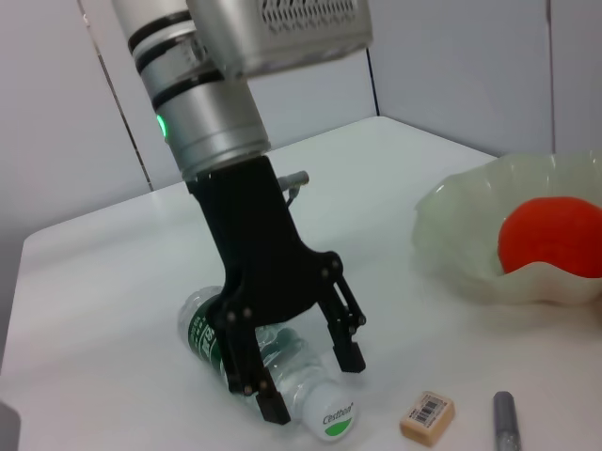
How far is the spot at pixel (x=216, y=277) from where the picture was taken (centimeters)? approximately 60 centimeters
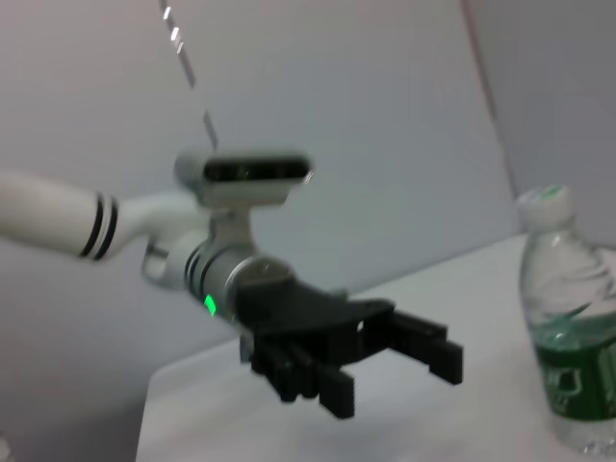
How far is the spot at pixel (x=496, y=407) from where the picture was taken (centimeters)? approximately 47 centimeters
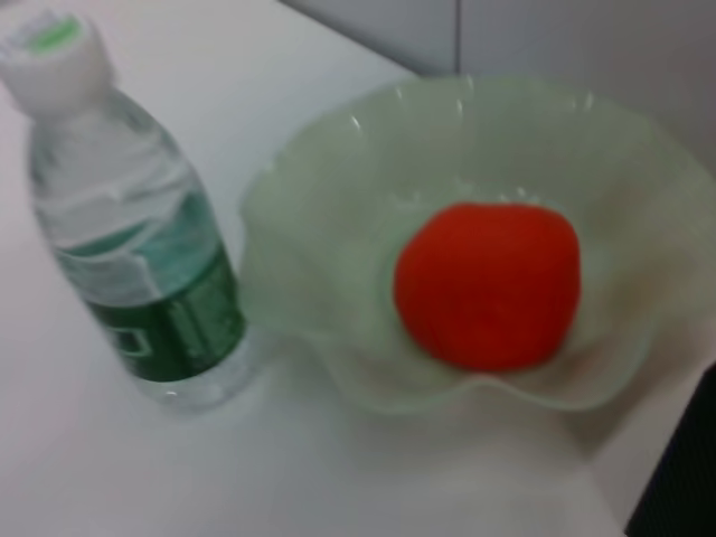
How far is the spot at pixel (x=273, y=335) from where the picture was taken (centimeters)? approximately 34 centimeters
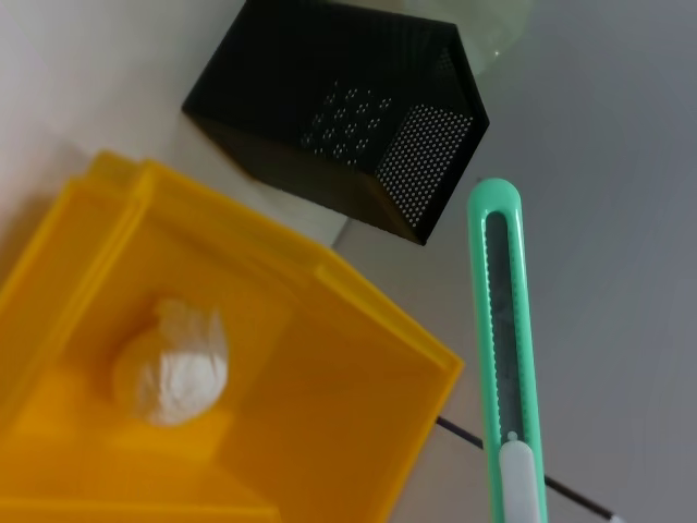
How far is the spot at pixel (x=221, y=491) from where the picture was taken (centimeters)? approximately 37 centimeters
